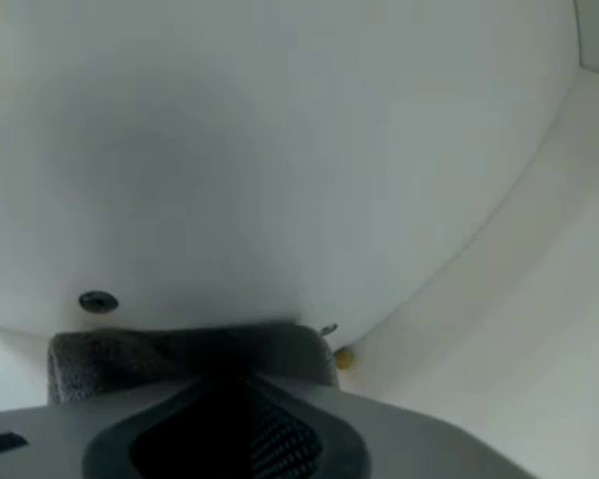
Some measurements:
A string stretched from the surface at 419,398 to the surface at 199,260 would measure 18 cm.
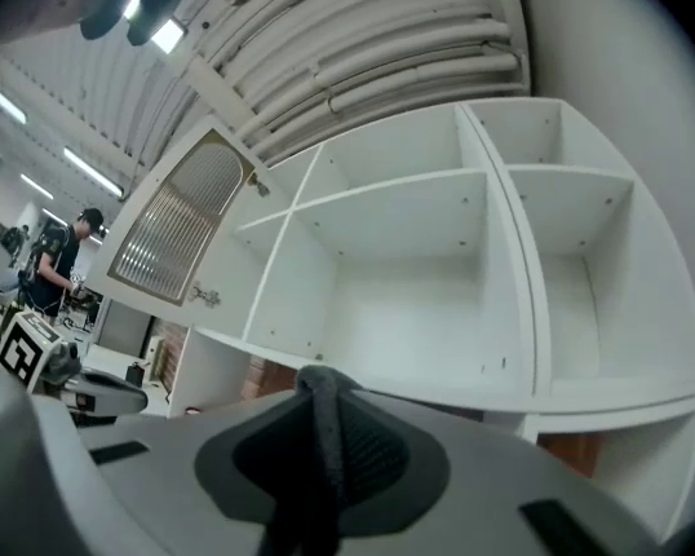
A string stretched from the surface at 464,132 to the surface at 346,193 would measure 35 cm.
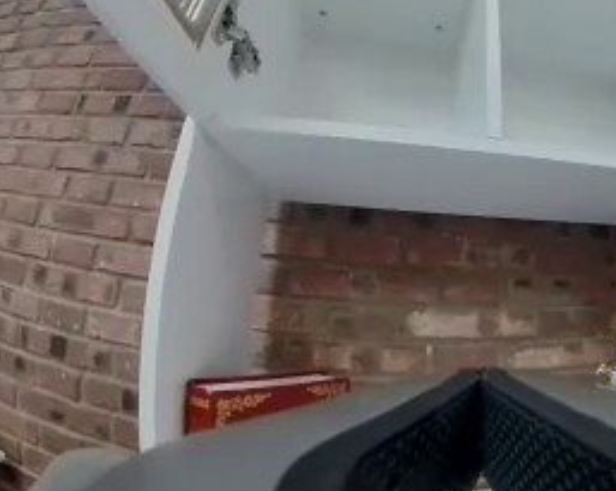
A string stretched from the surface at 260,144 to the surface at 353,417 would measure 33 cm.
